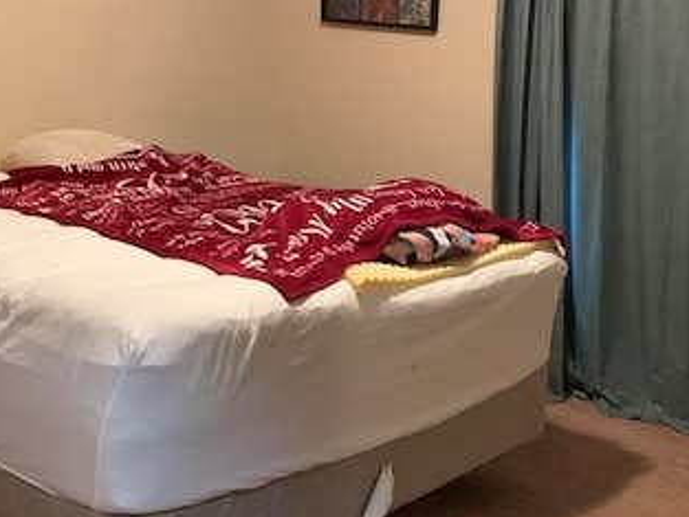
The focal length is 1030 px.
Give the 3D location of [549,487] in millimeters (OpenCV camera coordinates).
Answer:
(576, 644, 2887)

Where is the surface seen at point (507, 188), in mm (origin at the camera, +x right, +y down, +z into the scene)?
(593, -256, 3712)

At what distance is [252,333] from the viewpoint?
6.31ft

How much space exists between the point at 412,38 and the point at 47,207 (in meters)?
1.78

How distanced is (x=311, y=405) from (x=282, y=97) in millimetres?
2639

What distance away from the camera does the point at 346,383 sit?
2.14 meters

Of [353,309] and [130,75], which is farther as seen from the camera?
[130,75]

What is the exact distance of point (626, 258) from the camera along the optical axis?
3.43 m

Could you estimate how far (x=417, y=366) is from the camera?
230 centimetres

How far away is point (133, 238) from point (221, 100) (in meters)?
2.07

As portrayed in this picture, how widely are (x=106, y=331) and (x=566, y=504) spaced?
4.87ft

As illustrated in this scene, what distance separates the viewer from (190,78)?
4209mm

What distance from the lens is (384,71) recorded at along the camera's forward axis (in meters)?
4.10

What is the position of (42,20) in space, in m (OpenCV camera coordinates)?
(-1.04, -0.83, 3.73)

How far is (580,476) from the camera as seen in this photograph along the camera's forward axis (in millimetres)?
2963

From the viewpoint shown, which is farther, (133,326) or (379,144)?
(379,144)

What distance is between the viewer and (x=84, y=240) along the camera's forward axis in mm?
2367

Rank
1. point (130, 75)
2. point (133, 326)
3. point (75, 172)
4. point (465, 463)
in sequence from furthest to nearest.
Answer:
point (130, 75) > point (75, 172) > point (465, 463) > point (133, 326)

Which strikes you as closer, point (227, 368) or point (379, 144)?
point (227, 368)

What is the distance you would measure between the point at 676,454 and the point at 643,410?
11.9 inches

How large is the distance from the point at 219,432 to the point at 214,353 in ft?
0.50

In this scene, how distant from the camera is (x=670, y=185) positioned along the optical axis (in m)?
3.29

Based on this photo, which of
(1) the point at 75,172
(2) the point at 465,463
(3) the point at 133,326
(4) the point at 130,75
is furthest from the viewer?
(4) the point at 130,75
